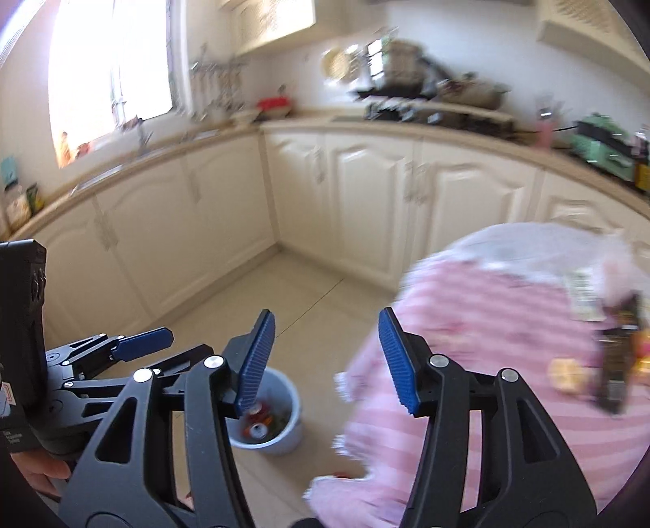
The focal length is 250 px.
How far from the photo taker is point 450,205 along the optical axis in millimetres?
751

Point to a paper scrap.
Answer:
(585, 301)

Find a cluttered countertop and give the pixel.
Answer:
(447, 110)

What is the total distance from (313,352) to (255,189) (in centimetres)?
87.1

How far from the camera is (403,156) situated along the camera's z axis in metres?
0.78

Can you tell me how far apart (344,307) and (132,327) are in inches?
41.40

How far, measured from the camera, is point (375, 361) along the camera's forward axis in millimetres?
276

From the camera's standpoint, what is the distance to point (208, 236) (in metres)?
1.13

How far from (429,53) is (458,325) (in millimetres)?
1371

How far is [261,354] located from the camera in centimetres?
9.1

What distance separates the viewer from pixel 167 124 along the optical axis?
1191 millimetres

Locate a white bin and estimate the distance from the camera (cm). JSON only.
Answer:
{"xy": [280, 423], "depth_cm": 63.9}

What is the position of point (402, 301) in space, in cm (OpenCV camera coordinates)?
(7.3, 4.9, 23.2)

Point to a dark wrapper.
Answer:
(618,362)

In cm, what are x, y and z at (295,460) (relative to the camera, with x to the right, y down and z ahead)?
(-9.9, 66.2, 57.7)

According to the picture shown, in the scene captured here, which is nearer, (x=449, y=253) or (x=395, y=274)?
(x=449, y=253)

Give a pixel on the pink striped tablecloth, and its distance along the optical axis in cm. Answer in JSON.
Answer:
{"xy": [488, 325], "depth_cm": 17.5}

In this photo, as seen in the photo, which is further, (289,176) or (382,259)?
(289,176)

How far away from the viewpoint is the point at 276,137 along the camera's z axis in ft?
3.65

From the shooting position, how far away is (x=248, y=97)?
155.0cm

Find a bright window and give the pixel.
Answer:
(106, 73)

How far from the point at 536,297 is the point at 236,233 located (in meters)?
1.29

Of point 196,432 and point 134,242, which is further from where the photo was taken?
point 134,242
